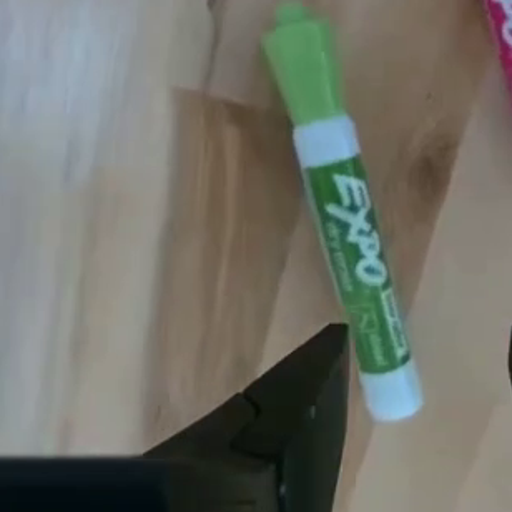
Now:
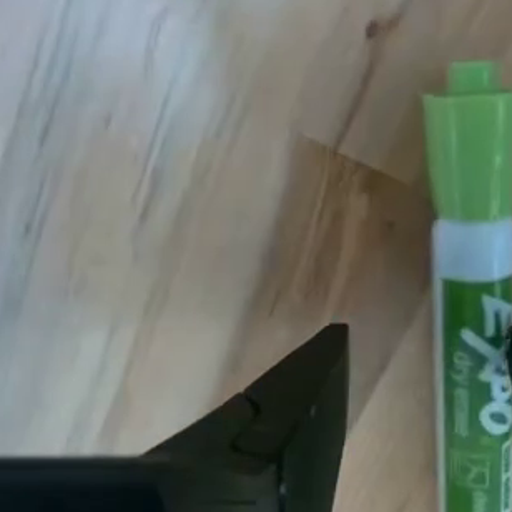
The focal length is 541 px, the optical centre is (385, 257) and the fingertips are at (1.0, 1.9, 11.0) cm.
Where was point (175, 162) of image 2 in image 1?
[84, 123]
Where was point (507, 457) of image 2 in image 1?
[390, 304]
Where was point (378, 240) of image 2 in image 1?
[254, 159]
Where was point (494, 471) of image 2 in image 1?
[380, 316]
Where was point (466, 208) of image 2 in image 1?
[310, 112]
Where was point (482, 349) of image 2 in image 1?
[344, 217]
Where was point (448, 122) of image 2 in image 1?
[280, 47]
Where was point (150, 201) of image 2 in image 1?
[71, 158]
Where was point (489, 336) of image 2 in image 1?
[346, 205]
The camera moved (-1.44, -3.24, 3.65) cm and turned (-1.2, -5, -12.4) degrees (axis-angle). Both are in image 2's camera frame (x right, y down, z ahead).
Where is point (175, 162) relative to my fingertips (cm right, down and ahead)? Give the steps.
Same point in image 1: (84, 123)
Lens distortion: small
With the camera's turn undone = (84, 123) rotated by (1.2, 5, 12.4) degrees = (176, 62)
Disparity in y = 62 - 162 = -100 px
Pixels from centre = 62 - 257 = -195 px
Depth = (focal length · move down - pixels from centre · move ahead) / disparity = (541 · (-3.24) - (-195) · 3.65) / (-100) = (-1752.84 - (-711.75)) / (-100) = -1041.09 / (-100) = 10.4 cm
Right of the camera = (x - centre x) · depth / focal length = (175 - 385) · 10.4 / 541 = -4.0 cm
Down from the camera = (y - centre y) · depth / focal length = (162 - 257) · 10.4 / 541 = -1.8 cm
From the fingertips = (right, down, depth) - fingertips = (-4.0, -1.8, 10.4) - (1.0, 1.9, 11.0) = (-5.0, -3.7, -0.6) cm
Between the fingers? no
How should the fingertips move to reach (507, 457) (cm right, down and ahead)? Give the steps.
Same point in image 1: (390, 304)
Lens distortion: small
With the camera's turn undone = (390, 304) rotated by (1.2, 5, 12.4) degrees = (428, 298)
Disparity in y = 298 - 457 = -159 px
Pixels from centre = 298 - 257 = 41 px
Depth = (focal length · move down - pixels from centre · move ahead) / disparity = (541 · (-3.24) - 41 · 3.65) / (-159) = (-1752.84 - 149.65) / (-159) = -1902.49 / (-159) = 12.0 cm
Right of the camera = (x - centre x) · depth / focal length = (507 - 385) · 12.0 / 541 = 2.7 cm
Down from the camera = (y - centre y) · depth / focal length = (457 - 257) · 12.0 / 541 = 4.4 cm
From the fingertips = (right, down, depth) - fingertips = (2.7, 4.4, 12.0) - (1.0, 1.9, 11.0) = (1.7, 2.5, 1.0) cm
Between the fingers? no
